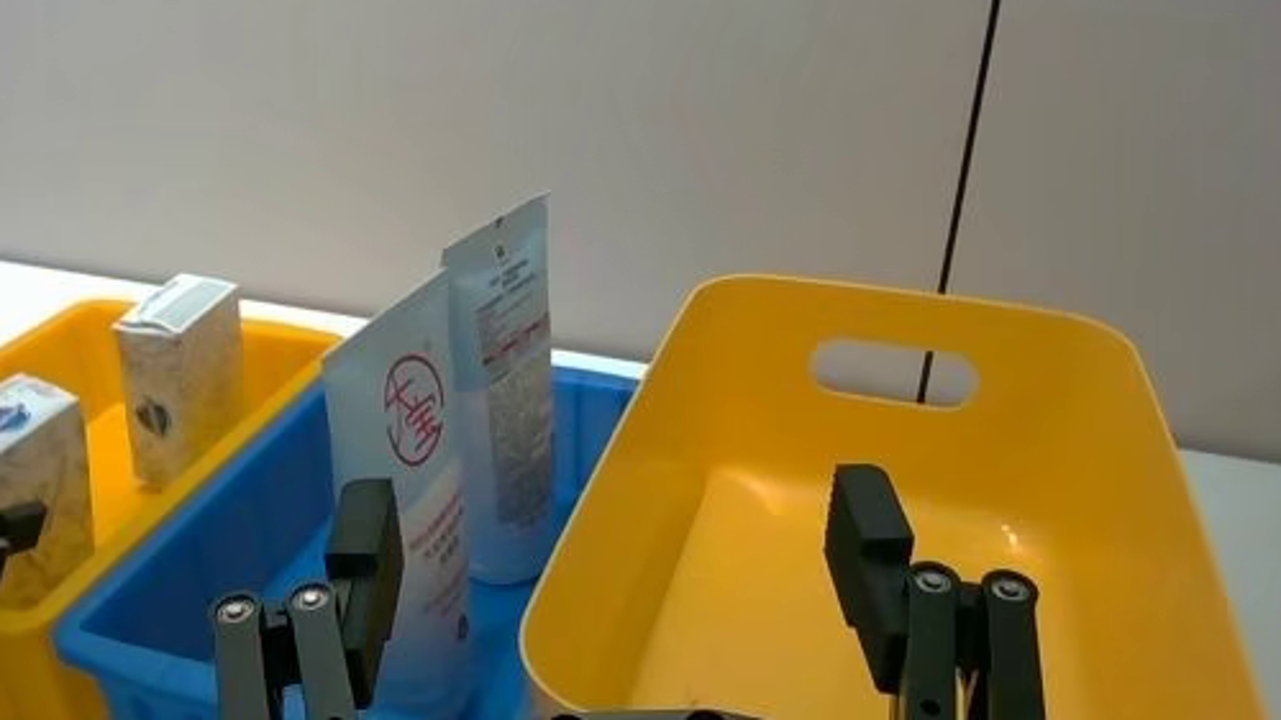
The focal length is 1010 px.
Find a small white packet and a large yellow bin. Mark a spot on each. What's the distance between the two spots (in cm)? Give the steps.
Small white packet: at (180, 334), depth ≈ 44.3 cm
Large yellow bin: at (682, 595), depth ≈ 43.9 cm
Difference in the image plane ≈ 24.8 cm
Depth difference = 44.3 - 43.9 = 0.4 cm
Distance = √(difference in the image plane² + depth difference²) = √(24.8² + 0.4²) = 24.8 cm
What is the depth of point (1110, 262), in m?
0.548
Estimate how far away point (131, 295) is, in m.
0.749
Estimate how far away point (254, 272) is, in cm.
73.2
